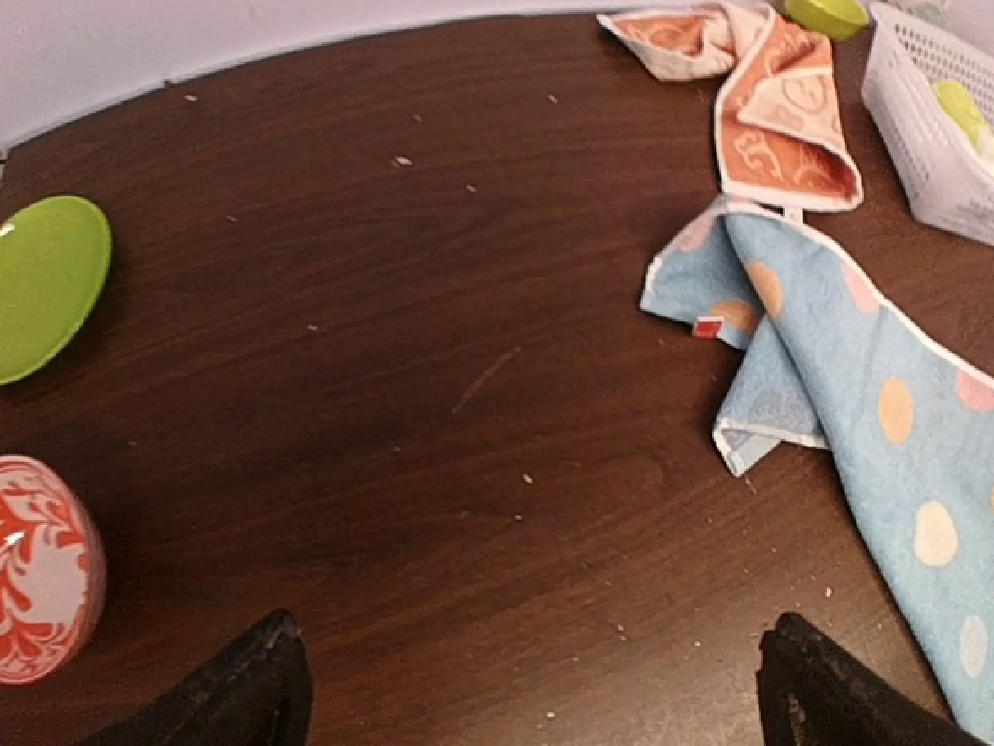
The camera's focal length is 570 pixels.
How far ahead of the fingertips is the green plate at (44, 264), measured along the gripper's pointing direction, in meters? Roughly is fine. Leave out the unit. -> 0.24
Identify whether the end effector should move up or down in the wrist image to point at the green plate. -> up
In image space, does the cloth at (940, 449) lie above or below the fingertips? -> above
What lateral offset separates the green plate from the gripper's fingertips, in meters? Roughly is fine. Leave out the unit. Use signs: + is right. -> -0.35
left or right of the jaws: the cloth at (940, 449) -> right
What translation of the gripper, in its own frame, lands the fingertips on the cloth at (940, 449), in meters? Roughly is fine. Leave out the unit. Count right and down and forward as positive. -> [0.29, 0.11, 0.21]
